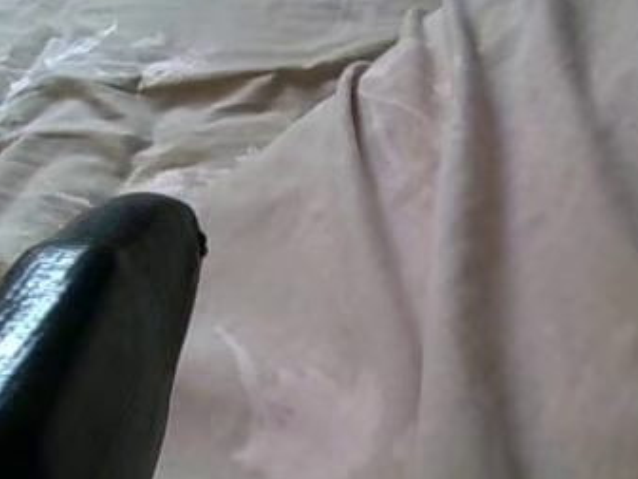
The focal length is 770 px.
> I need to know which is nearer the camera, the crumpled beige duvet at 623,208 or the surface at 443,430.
The surface at 443,430.
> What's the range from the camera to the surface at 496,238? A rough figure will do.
About 31 centimetres.
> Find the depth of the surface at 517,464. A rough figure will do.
About 23 centimetres.
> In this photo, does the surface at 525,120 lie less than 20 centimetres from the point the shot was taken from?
No.
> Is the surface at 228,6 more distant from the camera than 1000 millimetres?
No.
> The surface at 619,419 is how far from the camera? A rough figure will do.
About 24 centimetres.
